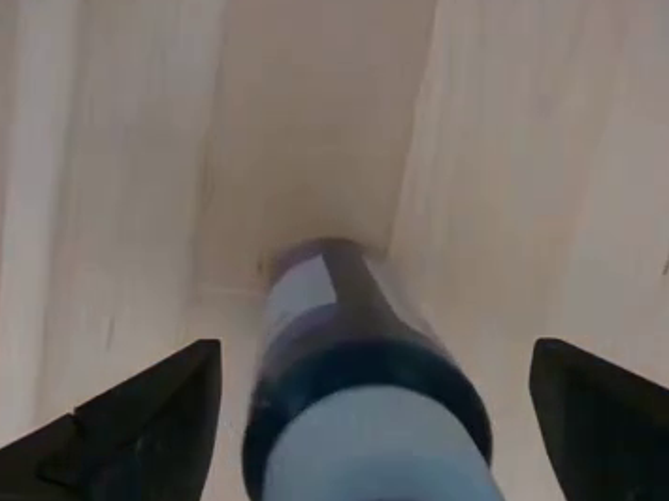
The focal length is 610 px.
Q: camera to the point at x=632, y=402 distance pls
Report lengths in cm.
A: 7.8 centimeters
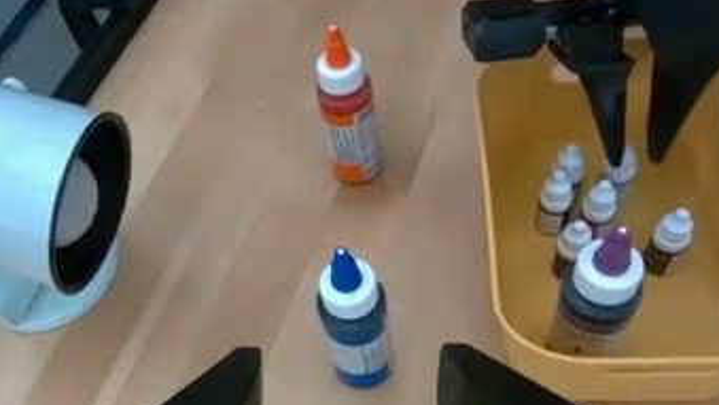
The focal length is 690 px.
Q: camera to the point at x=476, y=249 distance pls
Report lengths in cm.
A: 44.3 centimeters
